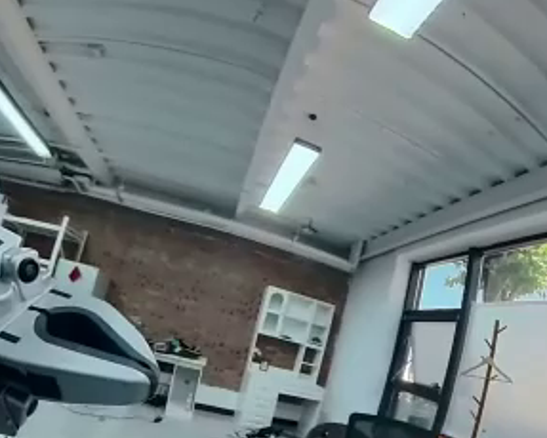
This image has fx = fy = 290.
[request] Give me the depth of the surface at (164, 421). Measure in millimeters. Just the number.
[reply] 2780
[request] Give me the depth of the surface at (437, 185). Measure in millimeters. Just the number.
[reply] 2870
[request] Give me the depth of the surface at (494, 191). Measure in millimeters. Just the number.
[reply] 2515
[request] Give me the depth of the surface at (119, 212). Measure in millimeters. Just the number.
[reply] 4464
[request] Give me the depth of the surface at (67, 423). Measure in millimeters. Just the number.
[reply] 2008
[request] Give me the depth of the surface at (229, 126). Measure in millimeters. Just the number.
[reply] 3002
